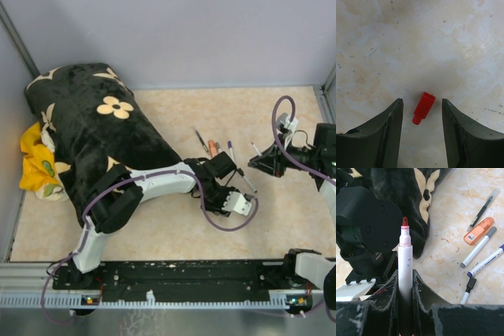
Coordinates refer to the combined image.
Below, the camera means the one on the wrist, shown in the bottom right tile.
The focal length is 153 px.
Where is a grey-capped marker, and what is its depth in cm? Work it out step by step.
Pixel: (478, 247)
Opposite edges: (461, 267), (495, 227)
Apparent span = sqrt((495 - 461)**2 + (267 - 227)**2) = 52 px
Physical span ~ 12.3 cm
Depth = focal length * physical span / apparent span = 153 * 12.3 / 52 = 36.2 cm
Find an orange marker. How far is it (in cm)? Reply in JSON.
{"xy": [478, 231], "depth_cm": 35.3}
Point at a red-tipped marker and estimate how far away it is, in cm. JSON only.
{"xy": [405, 255], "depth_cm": 9.4}
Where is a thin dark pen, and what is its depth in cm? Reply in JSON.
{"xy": [482, 209], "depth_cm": 37.9}
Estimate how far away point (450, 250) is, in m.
0.37
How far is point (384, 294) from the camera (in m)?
0.09
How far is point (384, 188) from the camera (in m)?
0.33
